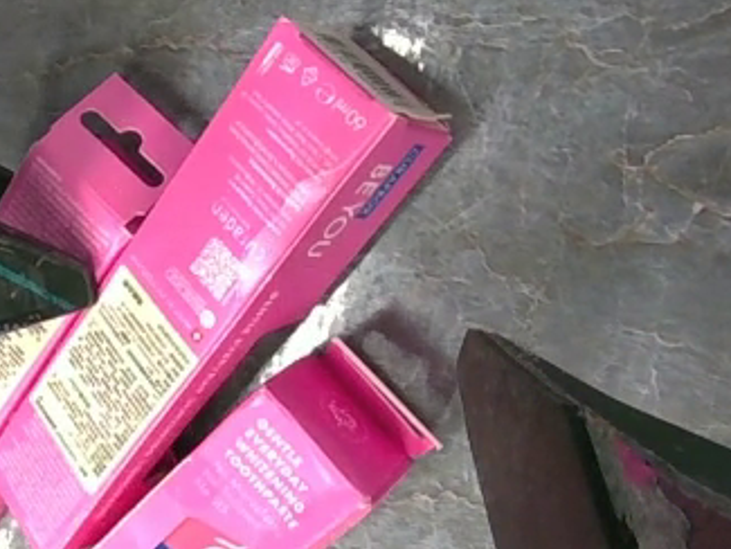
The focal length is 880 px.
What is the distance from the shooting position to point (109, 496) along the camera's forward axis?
0.777 feet

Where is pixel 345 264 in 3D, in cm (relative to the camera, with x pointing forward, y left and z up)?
(22.7, 0.6, 0.3)

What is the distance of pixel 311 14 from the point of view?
0.732ft

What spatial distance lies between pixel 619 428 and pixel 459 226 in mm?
120

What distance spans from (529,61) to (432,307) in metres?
0.064

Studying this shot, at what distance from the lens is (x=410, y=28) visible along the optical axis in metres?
0.216

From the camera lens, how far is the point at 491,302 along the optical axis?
22.3cm

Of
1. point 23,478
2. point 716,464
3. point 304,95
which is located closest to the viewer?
point 716,464

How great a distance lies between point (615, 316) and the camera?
21.5cm

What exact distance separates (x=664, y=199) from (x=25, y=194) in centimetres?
15.6

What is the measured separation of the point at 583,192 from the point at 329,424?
0.081 metres

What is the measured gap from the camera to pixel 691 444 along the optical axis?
0.102 meters

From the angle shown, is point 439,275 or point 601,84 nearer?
point 601,84

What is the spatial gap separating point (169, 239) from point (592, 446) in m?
0.132

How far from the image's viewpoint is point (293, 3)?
224mm

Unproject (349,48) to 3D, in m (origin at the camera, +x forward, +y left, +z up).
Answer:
(0.209, 0.004, 0.054)

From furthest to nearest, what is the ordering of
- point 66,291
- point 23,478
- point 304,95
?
1. point 23,478
2. point 66,291
3. point 304,95

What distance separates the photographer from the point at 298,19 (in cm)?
22.4

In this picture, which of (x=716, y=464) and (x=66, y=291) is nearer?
(x=716, y=464)

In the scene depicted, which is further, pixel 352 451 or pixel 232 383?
pixel 232 383

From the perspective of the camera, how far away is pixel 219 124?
7.95 inches

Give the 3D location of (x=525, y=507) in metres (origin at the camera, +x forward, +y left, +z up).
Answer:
(0.126, -0.021, -0.032)
